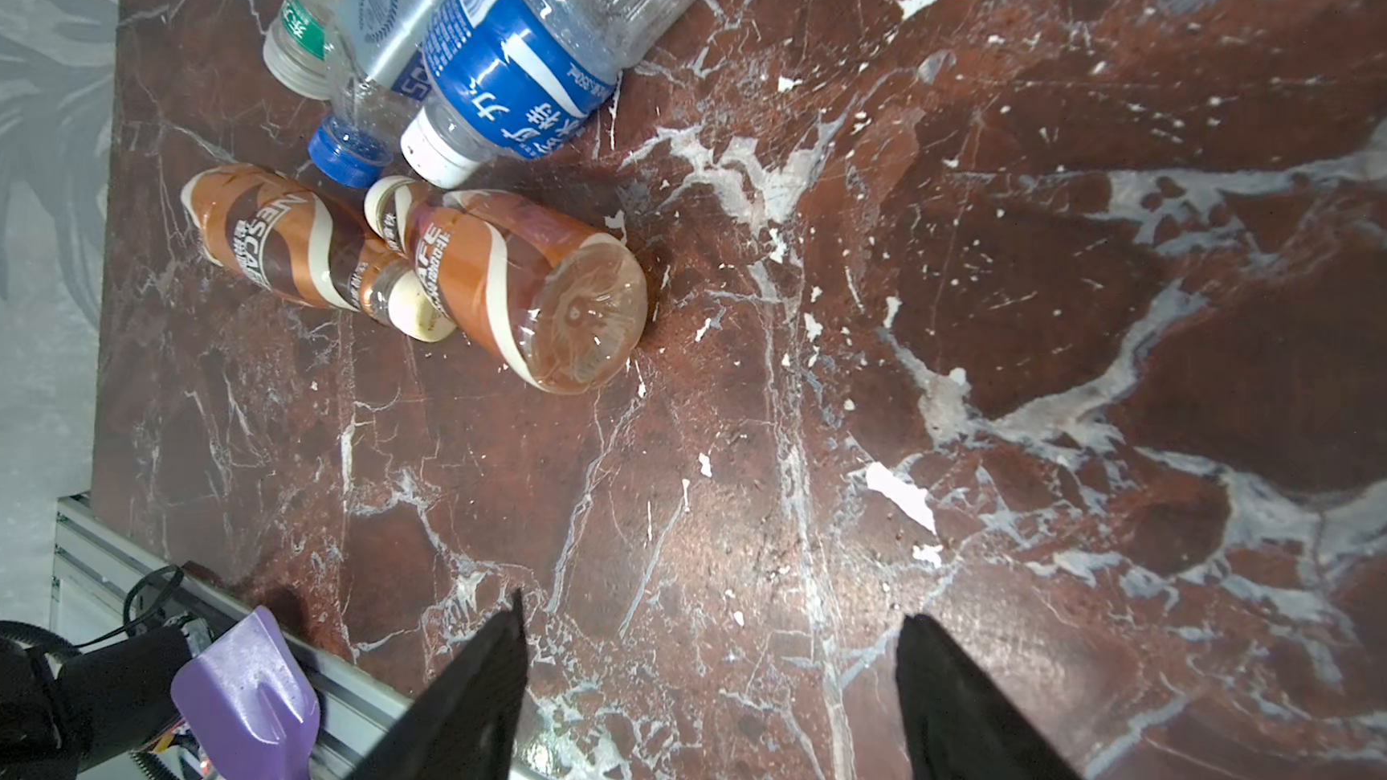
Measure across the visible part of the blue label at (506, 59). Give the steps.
True size: about 4.6 cm
Edge pixels: (452, 106), (544, 28)
Size in pixels = sqrt((544 - 452)^2 + (106 - 28)^2) = 121 px
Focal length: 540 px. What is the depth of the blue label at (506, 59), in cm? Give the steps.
Distance from the camera = focal length * true size / size in pixels = 540 * 4.6 / 121 = 20.5 cm
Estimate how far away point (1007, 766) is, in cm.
6.1
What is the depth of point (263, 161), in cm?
37.8
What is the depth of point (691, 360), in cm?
22.2
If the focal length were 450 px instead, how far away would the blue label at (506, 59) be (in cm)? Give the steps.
Distance from the camera = focal length * true size / size in pixels = 450 * 4.6 / 121 = 17.1 cm
